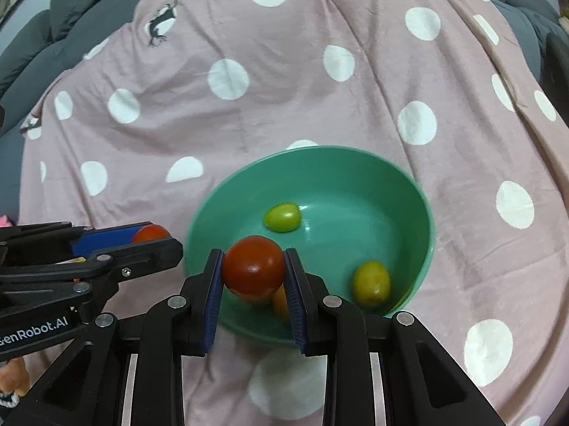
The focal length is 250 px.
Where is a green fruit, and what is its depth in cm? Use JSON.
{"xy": [284, 216], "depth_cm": 27.0}
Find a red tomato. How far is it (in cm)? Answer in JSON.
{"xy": [253, 268], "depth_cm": 10.3}
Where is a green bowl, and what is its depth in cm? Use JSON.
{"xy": [364, 211], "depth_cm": 25.2}
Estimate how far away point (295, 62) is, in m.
0.369
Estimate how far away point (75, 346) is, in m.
0.048
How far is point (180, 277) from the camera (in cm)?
26.8
